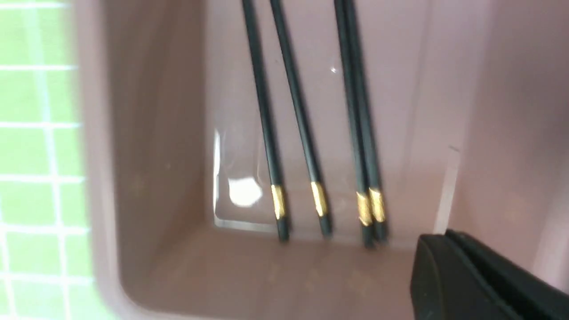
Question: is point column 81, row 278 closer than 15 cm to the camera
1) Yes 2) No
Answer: 2) No

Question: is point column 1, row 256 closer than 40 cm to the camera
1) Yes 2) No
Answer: 1) Yes

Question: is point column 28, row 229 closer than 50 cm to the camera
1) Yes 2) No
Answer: 1) Yes

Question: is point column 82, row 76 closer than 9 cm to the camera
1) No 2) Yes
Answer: 1) No

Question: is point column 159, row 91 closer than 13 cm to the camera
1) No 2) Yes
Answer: 1) No

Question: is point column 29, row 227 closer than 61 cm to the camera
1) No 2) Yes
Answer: 2) Yes

